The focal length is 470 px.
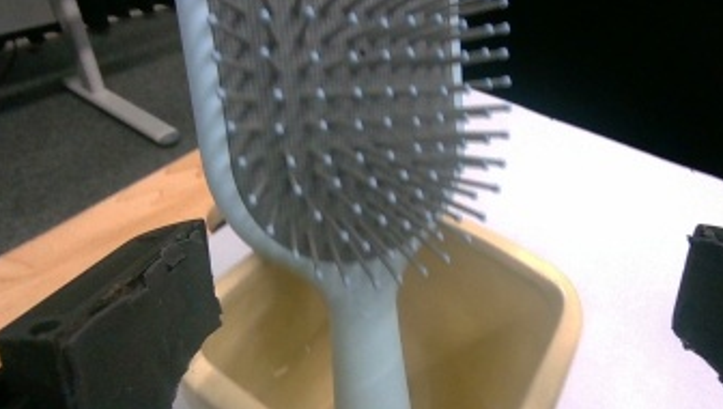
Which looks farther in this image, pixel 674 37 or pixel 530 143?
pixel 674 37

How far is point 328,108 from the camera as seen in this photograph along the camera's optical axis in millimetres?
90

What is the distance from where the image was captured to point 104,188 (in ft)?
4.241

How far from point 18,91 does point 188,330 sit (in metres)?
1.920

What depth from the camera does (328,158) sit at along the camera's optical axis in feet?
0.310

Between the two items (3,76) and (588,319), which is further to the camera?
(3,76)

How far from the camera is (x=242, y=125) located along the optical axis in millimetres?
91

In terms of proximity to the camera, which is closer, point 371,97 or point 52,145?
point 371,97

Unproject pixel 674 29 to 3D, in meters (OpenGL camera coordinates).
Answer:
(0.338, 0.190, -0.482)

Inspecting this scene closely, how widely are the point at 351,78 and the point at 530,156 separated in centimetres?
32.0

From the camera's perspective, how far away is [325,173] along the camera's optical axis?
0.310 ft

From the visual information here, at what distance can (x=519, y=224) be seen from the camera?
0.311 m

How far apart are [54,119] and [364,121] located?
1713mm

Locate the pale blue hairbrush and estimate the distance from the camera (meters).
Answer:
[353,179], 0.100 meters

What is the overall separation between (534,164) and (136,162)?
4.199 feet

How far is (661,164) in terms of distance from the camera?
37.9 cm

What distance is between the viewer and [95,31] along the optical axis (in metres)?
2.010

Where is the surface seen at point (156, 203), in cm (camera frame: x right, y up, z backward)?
(-14.1, 0.0, -33.6)
